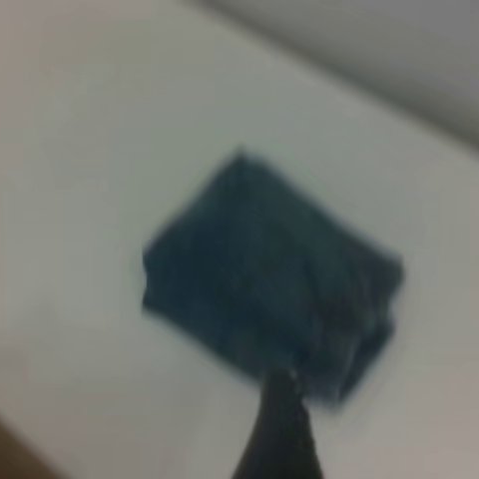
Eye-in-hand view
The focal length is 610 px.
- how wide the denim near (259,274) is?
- 10.2 in.
